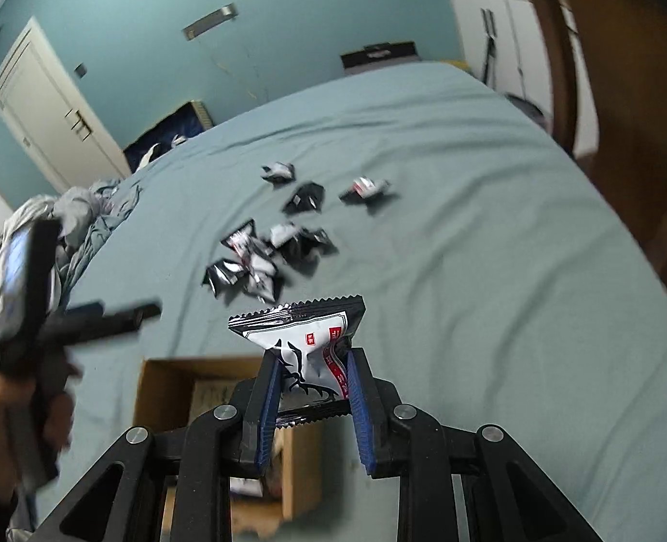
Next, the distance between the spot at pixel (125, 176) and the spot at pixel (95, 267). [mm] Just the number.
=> 1738
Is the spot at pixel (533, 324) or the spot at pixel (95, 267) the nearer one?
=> spot at pixel (533, 324)
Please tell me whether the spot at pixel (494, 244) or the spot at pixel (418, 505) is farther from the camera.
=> spot at pixel (494, 244)
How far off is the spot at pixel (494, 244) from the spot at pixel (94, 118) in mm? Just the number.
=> 2424
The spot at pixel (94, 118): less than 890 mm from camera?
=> nope
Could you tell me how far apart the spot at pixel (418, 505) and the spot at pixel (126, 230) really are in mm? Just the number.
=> 817
